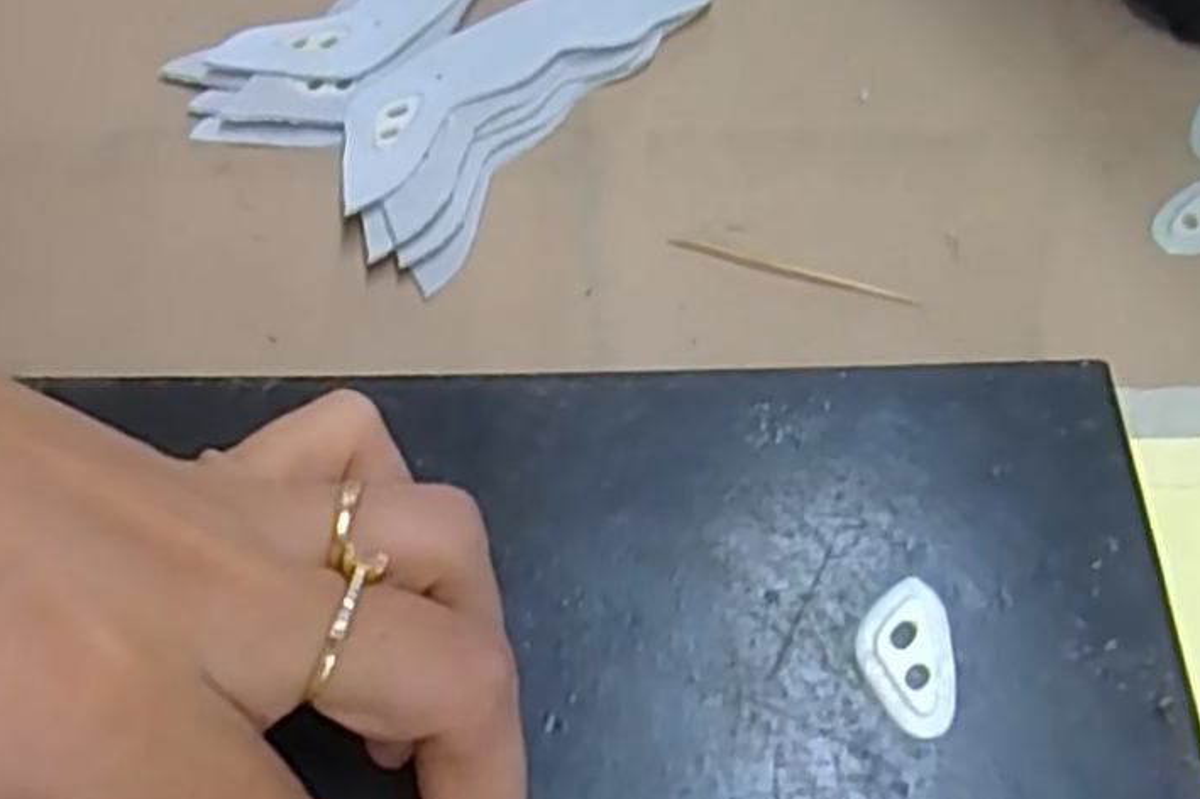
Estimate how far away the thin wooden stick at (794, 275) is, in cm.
26.4
